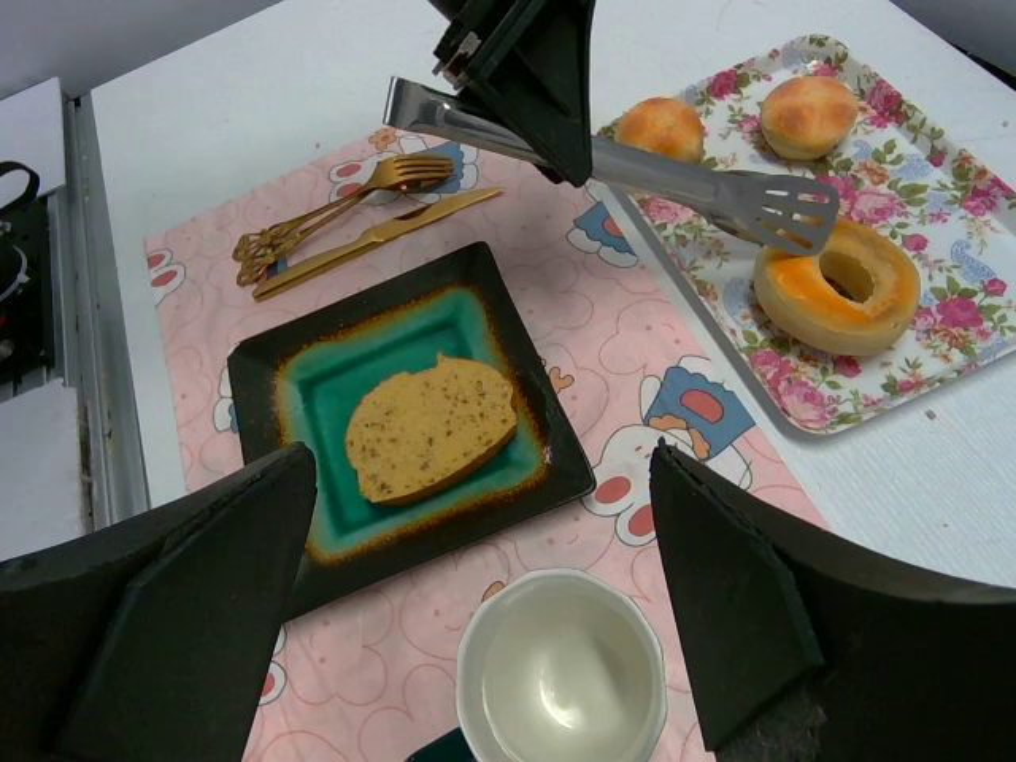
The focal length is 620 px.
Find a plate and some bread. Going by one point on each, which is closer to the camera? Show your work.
Plate: at (270, 373), depth ≈ 44.4 cm
Bread: at (432, 429), depth ≈ 38.8 cm
Depths: 38.8 < 44.4
Closer to the camera: bread
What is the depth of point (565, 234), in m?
0.470
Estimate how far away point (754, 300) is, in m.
0.415
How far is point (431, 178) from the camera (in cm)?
51.2
